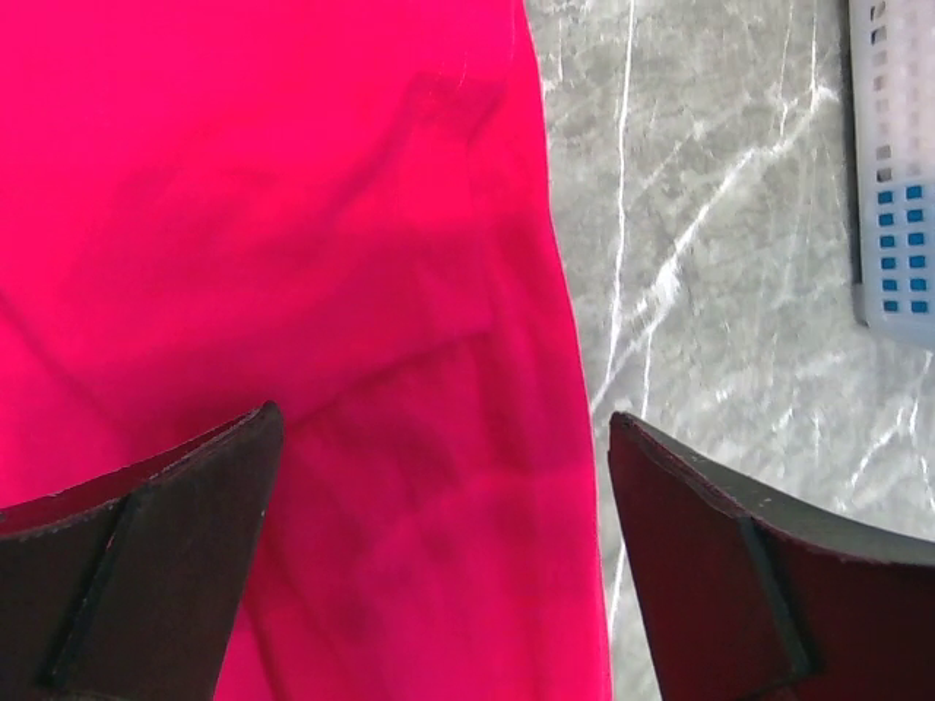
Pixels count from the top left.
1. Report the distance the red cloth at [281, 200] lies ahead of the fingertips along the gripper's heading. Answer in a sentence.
Only counting the approach direction, the red cloth is forward of the fingertip plane by 49 mm.
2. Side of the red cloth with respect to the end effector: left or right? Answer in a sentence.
In the photo, the red cloth is found to the left of the gripper.
